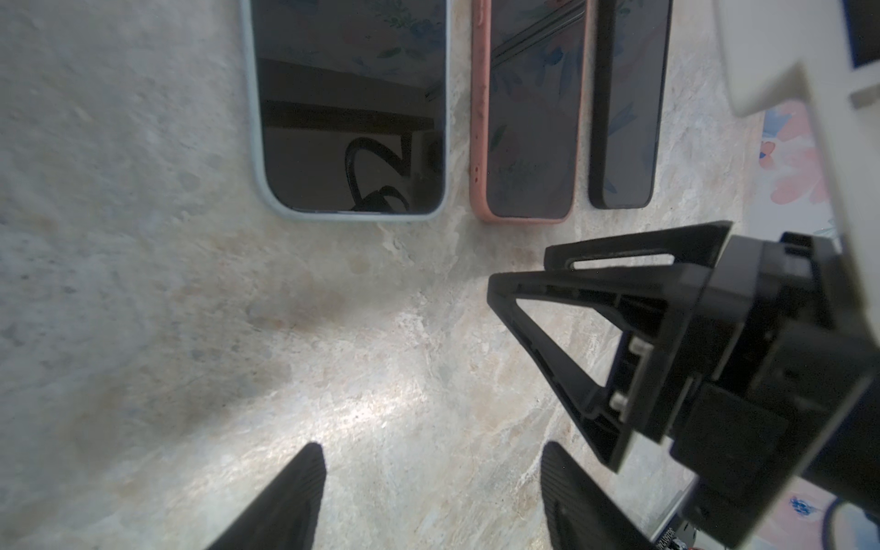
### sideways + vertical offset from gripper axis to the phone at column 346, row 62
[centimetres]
3 to the left, 10 up

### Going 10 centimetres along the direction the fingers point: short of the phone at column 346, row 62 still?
No.

